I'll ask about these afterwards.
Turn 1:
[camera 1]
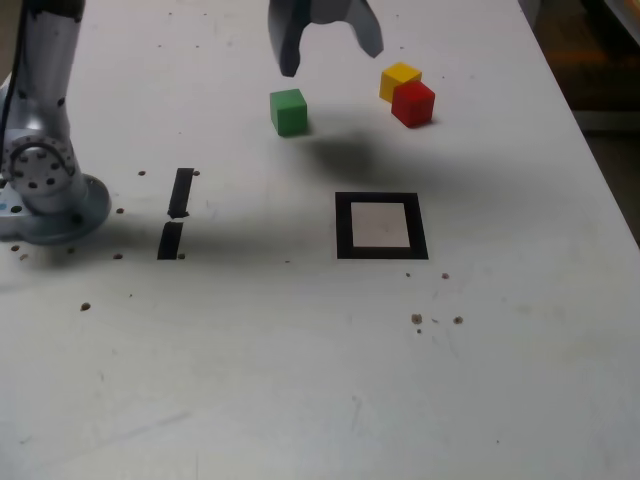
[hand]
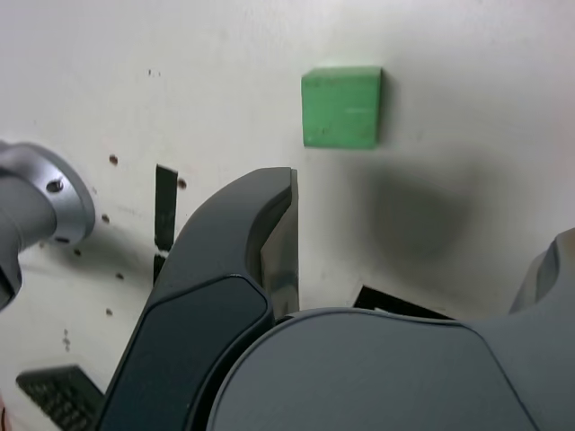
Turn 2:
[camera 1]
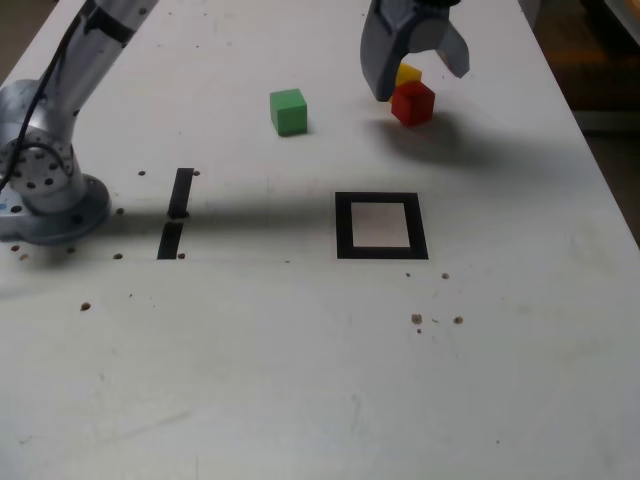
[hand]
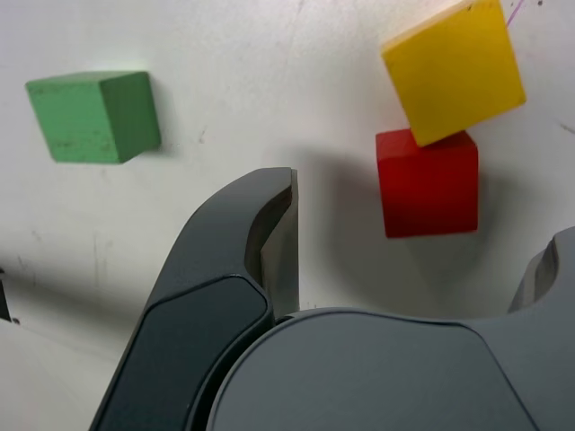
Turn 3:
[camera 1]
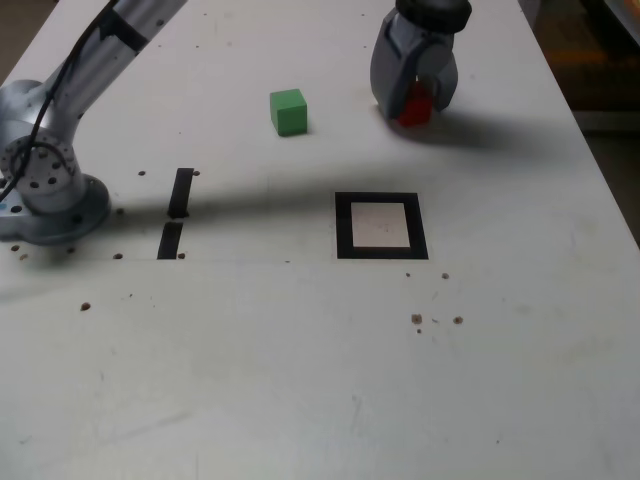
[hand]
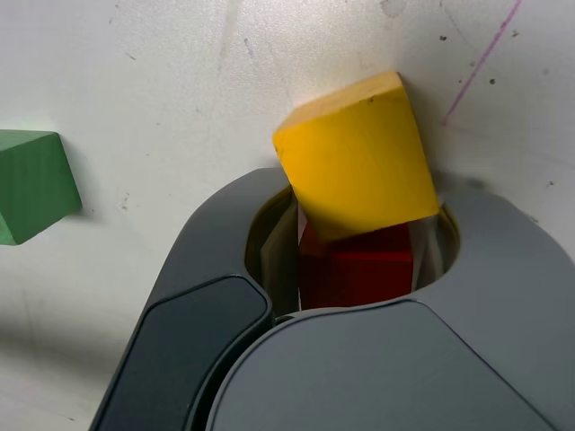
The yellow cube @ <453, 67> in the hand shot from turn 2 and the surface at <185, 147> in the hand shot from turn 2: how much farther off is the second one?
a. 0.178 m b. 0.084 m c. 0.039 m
b
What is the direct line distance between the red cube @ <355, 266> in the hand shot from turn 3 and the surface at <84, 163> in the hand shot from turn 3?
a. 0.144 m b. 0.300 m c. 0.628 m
a
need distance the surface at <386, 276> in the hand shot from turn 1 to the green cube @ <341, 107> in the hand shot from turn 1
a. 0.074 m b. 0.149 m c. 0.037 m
b
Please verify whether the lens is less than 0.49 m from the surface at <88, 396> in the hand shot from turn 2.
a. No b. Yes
b
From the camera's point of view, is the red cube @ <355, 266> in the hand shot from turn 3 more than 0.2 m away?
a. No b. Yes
a
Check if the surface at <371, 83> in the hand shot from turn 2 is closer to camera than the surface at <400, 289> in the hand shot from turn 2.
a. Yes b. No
a
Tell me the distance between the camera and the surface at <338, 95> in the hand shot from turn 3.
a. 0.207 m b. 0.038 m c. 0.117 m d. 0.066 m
c
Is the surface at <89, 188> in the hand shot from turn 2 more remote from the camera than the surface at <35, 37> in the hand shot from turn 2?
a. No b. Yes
b
